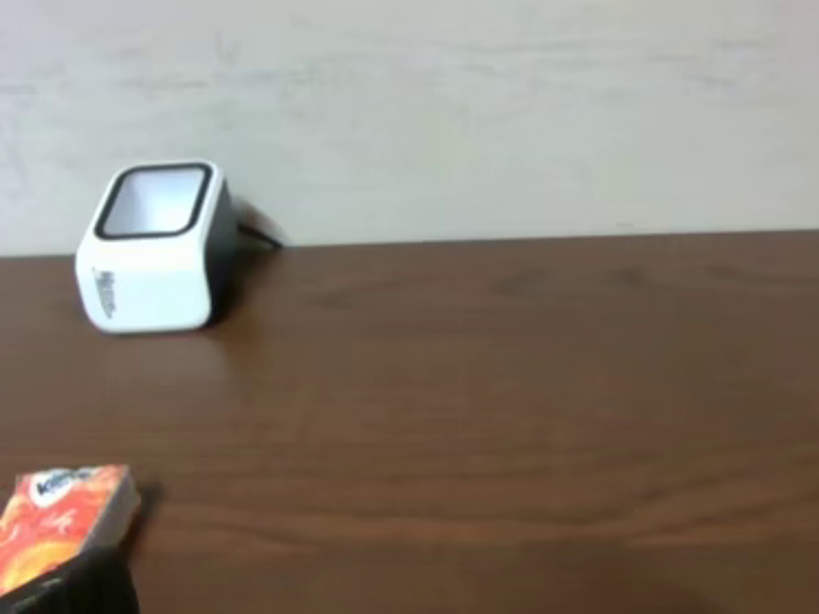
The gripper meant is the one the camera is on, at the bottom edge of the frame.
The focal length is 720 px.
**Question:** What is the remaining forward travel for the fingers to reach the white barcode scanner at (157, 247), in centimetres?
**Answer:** The white barcode scanner at (157, 247): 38.5 cm.

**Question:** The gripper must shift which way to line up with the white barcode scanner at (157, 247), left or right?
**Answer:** Pretty sure it's left.

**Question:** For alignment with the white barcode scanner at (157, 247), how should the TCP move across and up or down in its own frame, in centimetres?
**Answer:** You'd move 22.2 cm left and 6.5 cm down.

